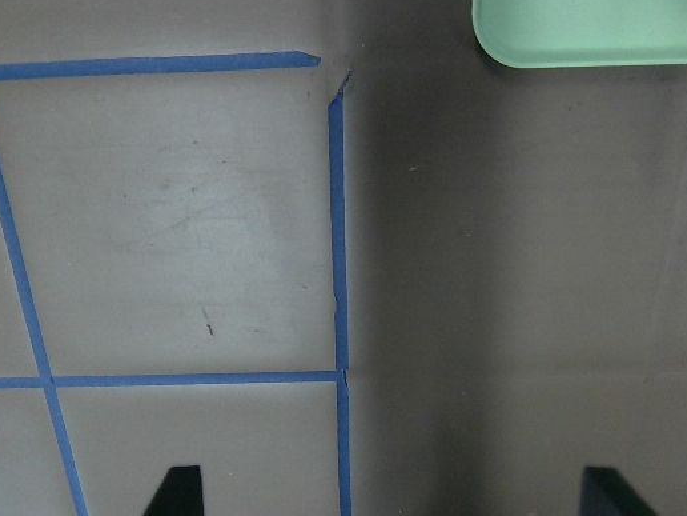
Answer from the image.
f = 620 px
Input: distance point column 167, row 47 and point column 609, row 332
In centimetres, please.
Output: 37 cm
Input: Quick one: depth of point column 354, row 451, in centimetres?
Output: 51 cm
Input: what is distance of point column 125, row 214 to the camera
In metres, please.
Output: 0.44 m
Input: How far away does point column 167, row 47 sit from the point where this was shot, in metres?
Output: 0.40 m
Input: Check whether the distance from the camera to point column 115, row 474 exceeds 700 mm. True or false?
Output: False
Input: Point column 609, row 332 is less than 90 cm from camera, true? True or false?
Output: True
